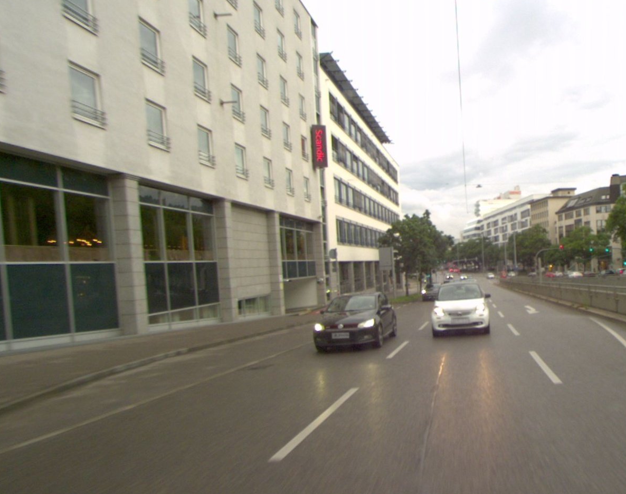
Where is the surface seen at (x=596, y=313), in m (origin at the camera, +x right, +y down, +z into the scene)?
(9.66, 2.23, 14.49)

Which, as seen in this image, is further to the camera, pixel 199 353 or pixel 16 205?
pixel 16 205

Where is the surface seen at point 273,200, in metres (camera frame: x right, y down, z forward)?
(-1.76, -2.55, 29.21)

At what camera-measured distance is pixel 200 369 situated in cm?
1136

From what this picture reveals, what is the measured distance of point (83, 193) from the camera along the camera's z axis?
56.7 feet

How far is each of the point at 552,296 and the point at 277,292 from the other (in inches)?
642

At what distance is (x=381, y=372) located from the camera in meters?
9.03

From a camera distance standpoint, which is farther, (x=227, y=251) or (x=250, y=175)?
(x=250, y=175)

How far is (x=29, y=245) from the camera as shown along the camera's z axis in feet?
53.0

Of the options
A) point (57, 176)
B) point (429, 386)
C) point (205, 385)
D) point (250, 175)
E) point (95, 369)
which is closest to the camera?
point (429, 386)

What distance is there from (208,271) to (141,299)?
209 inches

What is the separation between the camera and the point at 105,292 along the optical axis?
1774 cm

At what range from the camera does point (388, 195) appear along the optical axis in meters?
66.5

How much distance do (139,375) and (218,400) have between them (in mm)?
3588

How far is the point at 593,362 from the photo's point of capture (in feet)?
24.7

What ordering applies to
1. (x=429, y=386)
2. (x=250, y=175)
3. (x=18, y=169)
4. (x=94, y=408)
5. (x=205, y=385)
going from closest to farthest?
(x=429, y=386) < (x=94, y=408) < (x=205, y=385) < (x=18, y=169) < (x=250, y=175)

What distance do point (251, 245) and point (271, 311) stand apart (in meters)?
4.51

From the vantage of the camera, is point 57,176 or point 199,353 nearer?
point 199,353

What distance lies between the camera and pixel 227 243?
24.1 metres

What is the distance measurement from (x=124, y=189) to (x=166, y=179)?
2.16 m

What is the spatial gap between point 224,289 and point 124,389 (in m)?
14.5

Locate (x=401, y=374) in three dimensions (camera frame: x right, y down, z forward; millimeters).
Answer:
(1674, 2355, 8653)

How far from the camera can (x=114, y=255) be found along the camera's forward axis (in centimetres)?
1815
